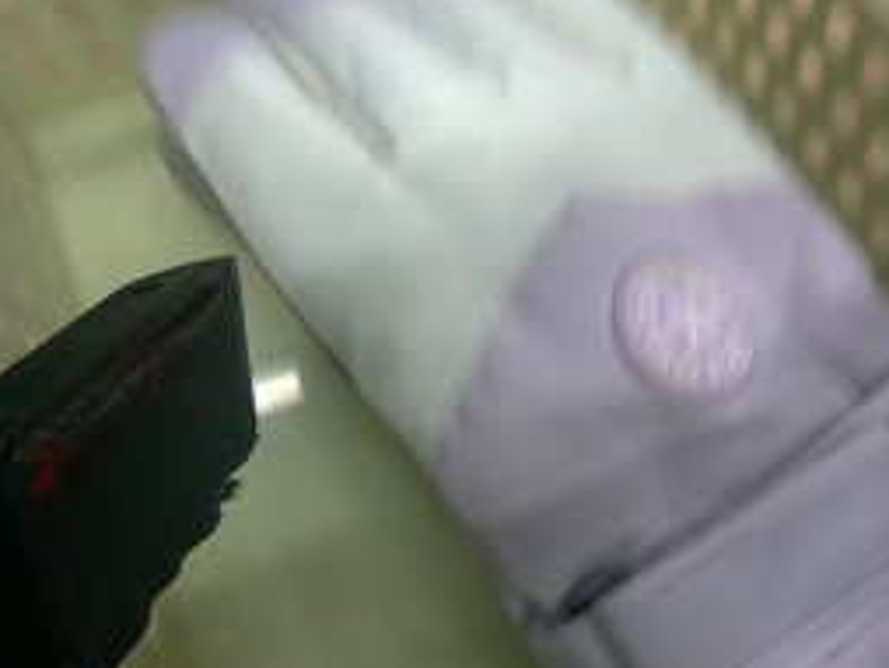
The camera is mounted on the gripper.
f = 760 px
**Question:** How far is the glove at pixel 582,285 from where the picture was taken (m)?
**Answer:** The glove at pixel 582,285 sits about 0.139 m away.

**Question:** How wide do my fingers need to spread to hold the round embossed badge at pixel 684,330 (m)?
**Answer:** Roughly 0.029 m.

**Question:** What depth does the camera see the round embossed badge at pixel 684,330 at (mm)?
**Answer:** The round embossed badge at pixel 684,330 sits about 140 mm away.

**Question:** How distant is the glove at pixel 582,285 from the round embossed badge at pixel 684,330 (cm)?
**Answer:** ~2.0 cm

